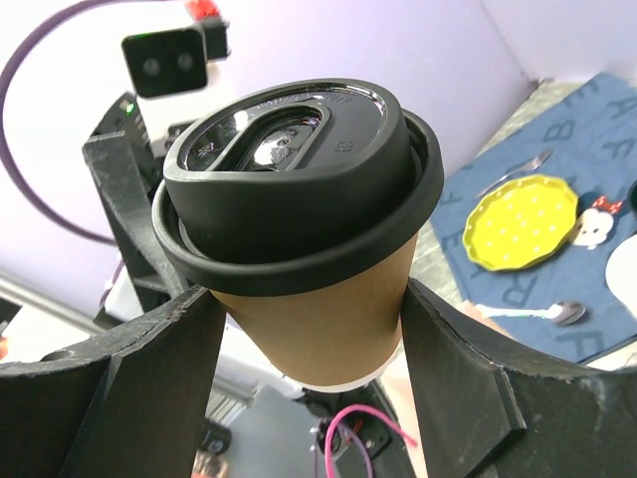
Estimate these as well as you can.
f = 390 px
- Suppose a life-size photo of the black sip lid is scaled to the real-world size of the yellow plate at <521, 223>. Does it get enlarged?
- Yes
- After setting the jaws for the black sip lid and then reaching for the yellow plate at <521, 223>, is the jaw gap too narrow or too wide?
- Too narrow
- With x increasing rightward, is the step dx from the yellow plate at <521, 223> to the image centre positive?
- No
